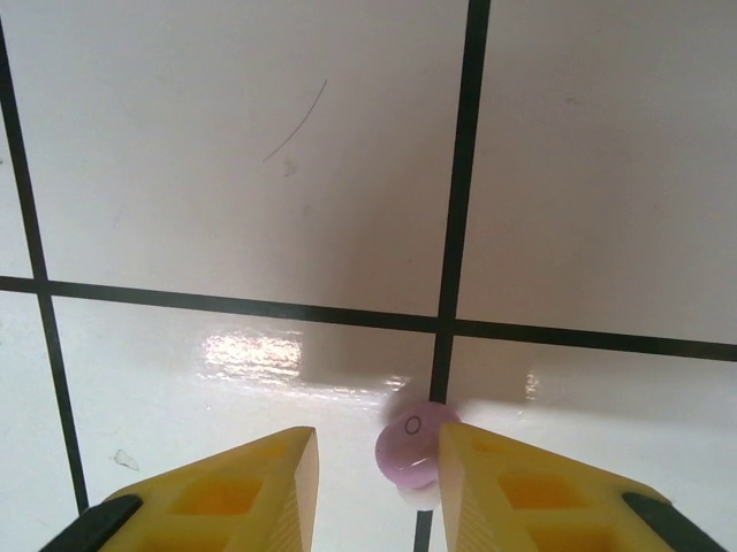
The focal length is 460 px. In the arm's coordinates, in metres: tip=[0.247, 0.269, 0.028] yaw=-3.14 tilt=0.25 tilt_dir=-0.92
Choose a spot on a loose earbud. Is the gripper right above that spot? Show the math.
Loose earbud: at (411, 451)
Spot straight below the gripper: (384, 421)
Offset right in the image ≈ 0.006 m
Offset up in the image ≈ -0.003 m
Image right, in the arm's axes = (cos(yaw), sin(yaw)) = (cos(-3.14), sin(-3.14)) = (-1.000, -0.002)
Image up, in the arm's axes = (-sin(yaw), cos(yaw)) = (0.002, -1.000)
Move = offset right × image right + offset up × image up = 0.006 × (-1.000, -0.002) + (-0.003) × (0.002, -1.000) = (-0.006, 0.003) m
Target = tip + move = (0.247, 0.269) + (-0.006, 0.003) = (0.241, 0.272) m
Distance to move = √((-0.006)² + 0.003²) = 0.007 m
Lined up (within 0.02 m)? 0.007 < 0.02, so yes
